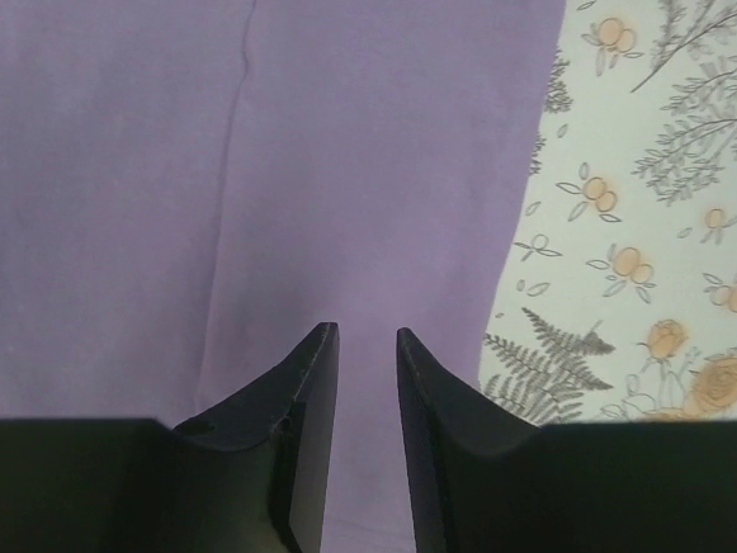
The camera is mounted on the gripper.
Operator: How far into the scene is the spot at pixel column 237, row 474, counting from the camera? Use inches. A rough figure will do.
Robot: It's about 2 inches away.
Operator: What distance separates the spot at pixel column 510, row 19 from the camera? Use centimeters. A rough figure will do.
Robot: Its depth is about 19 centimeters.
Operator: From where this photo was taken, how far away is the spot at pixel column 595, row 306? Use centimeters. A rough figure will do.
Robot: 22 centimeters.
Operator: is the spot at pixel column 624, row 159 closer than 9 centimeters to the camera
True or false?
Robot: False.
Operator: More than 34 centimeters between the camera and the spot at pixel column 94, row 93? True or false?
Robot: False.
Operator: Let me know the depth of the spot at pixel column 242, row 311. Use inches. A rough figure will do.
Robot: It's roughly 8 inches from the lens.
